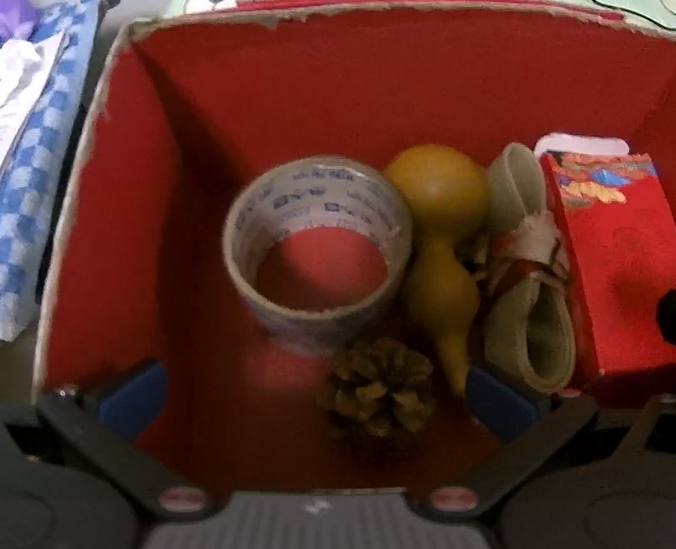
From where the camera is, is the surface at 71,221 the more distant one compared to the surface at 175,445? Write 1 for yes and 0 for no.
0

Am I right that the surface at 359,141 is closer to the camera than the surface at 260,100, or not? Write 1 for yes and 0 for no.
0

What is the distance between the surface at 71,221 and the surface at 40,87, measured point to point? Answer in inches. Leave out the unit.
13.6

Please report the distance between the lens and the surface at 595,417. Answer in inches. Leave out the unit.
3.4

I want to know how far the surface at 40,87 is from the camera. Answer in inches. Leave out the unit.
13.9

